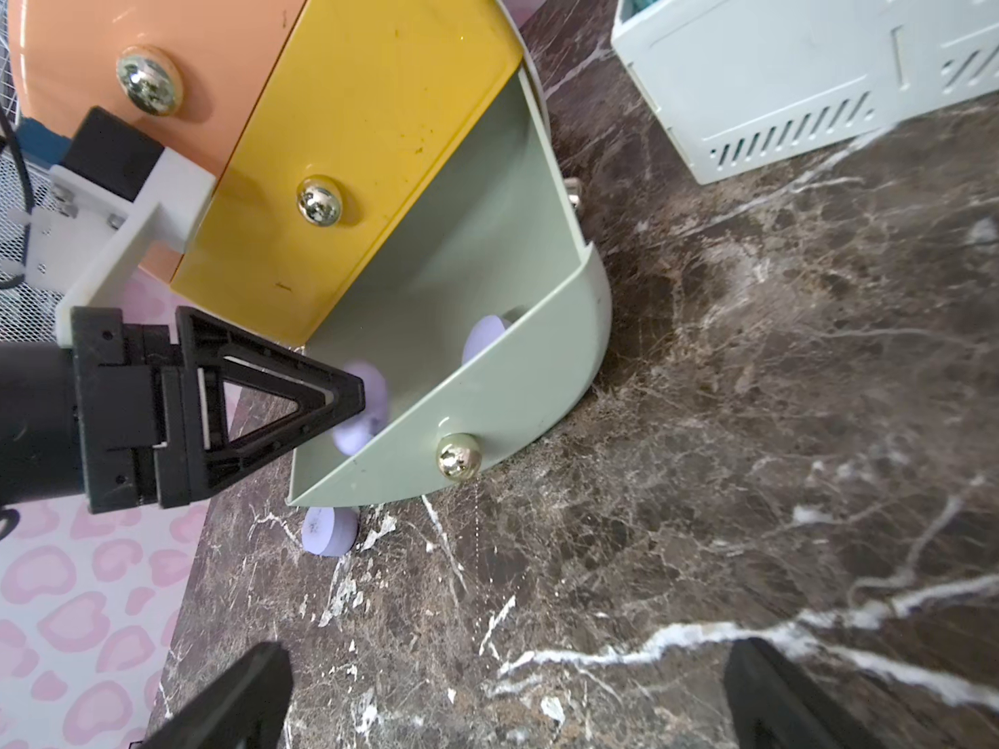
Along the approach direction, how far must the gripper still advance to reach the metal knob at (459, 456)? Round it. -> 12 centimeters.
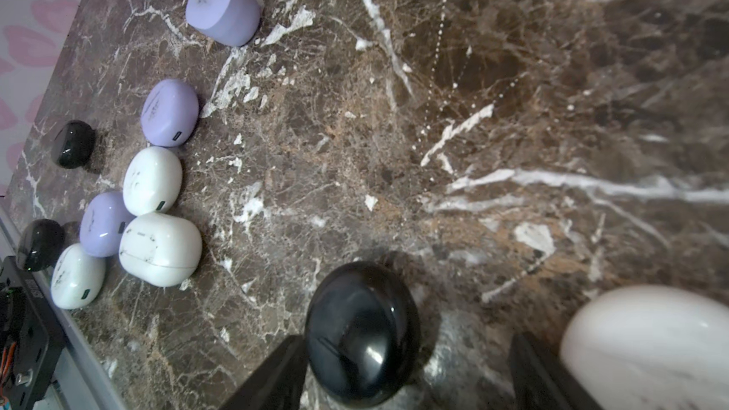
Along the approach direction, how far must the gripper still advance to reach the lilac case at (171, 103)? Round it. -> 14 centimeters.
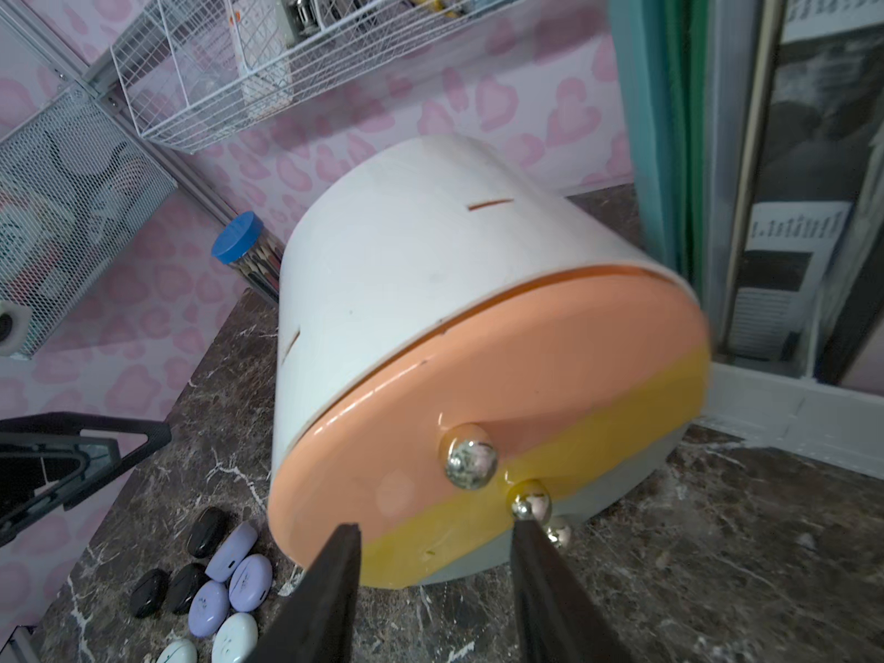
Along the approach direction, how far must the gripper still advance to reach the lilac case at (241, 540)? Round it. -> 22 centimeters.
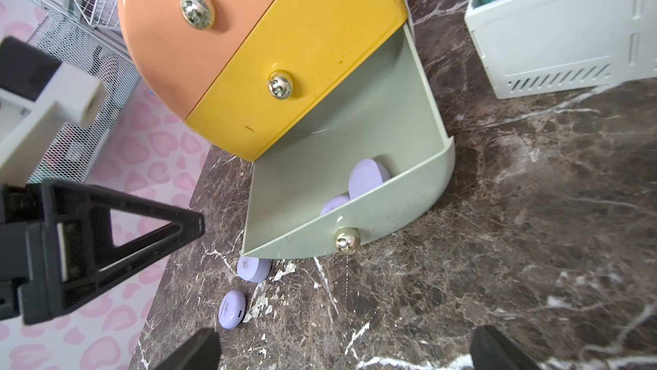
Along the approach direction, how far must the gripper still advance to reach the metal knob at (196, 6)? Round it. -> 15 centimeters.
